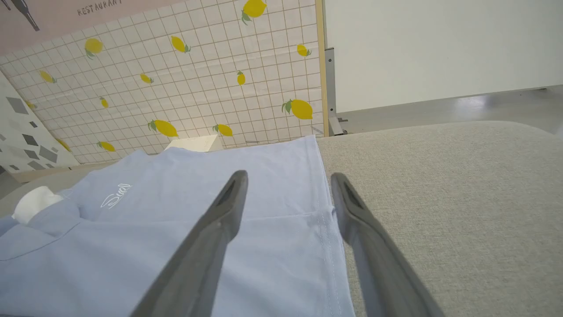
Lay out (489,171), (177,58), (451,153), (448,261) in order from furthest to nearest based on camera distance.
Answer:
(177,58), (451,153), (489,171), (448,261)

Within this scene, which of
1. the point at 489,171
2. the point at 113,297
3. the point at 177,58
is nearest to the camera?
the point at 113,297

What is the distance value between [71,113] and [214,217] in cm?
125.6

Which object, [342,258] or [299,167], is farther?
[299,167]

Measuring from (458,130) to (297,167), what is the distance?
0.270 m

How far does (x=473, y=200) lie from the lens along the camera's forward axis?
8.88 inches

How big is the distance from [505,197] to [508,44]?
1.026 metres

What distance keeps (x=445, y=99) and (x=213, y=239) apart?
4.319 feet

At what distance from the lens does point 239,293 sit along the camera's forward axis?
189 millimetres

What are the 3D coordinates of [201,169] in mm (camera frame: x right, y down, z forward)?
(-133, 19, 362)

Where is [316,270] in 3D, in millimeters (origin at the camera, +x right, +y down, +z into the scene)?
(31, 100, 193)

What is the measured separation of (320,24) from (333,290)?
0.748 metres

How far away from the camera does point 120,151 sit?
104.0 cm

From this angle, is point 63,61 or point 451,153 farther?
point 63,61

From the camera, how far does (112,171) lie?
0.414 metres

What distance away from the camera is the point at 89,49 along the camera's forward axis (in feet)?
2.477

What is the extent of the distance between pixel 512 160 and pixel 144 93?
3.463 feet

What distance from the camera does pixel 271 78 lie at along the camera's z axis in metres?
0.797

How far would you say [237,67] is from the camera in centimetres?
77.8

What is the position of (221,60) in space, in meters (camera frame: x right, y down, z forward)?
(-0.216, -0.346, 0.768)

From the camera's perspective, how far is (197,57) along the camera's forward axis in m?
0.764

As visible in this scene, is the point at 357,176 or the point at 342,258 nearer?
the point at 342,258

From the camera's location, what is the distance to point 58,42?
73.9 centimetres
